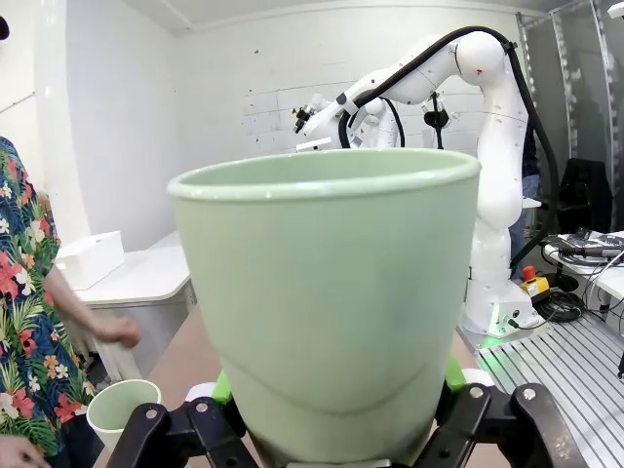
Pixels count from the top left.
deeper of the spot at (x=451, y=101) and the spot at (x=436, y=284) ... the spot at (x=451, y=101)
depth at the spot at (x=323, y=434) ... 8 cm
distance the spot at (x=597, y=324) to the spot at (x=12, y=299) ... 135 cm
